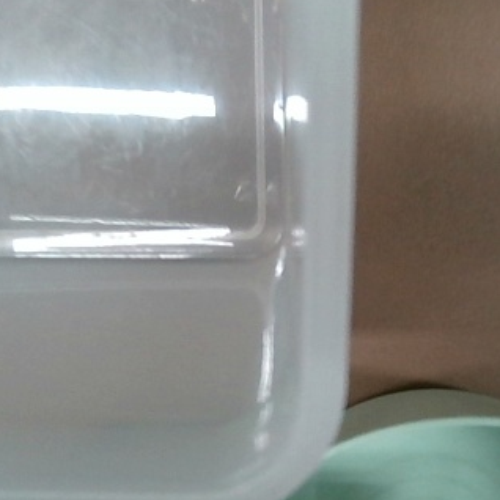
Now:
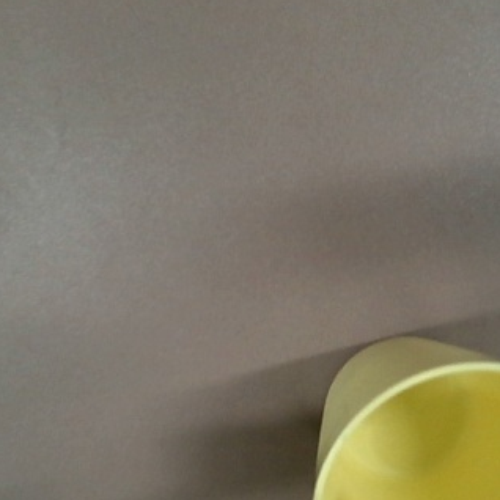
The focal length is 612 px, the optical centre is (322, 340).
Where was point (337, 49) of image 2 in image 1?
out of view
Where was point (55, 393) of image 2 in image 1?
out of view
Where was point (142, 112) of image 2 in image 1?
out of view
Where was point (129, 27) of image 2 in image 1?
out of view
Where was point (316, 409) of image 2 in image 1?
out of view
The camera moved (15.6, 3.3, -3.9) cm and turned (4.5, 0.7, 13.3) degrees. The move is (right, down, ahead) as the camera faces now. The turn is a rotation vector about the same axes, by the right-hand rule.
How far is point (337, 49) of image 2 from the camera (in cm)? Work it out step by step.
In image 1: out of view, so can't triangulate
Depth by eye ≈ 19.6 cm
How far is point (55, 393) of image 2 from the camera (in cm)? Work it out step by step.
In image 1: out of view, so can't triangulate
Depth by eye ≈ 21.1 cm
